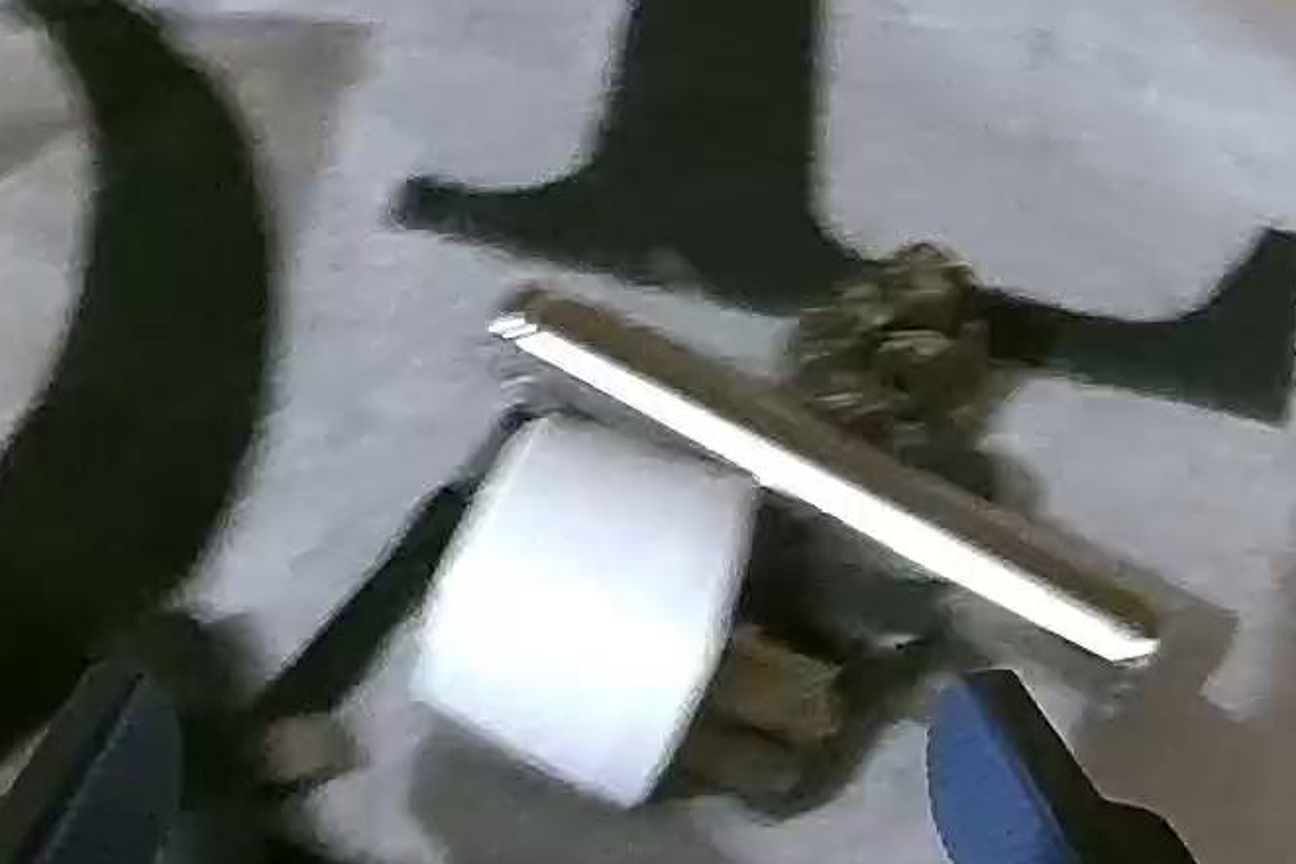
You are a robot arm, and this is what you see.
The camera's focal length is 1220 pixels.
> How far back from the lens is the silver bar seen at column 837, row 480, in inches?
5.9 inches
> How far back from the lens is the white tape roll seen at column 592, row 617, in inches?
5.0 inches
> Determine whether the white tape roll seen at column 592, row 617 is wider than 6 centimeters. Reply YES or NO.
NO
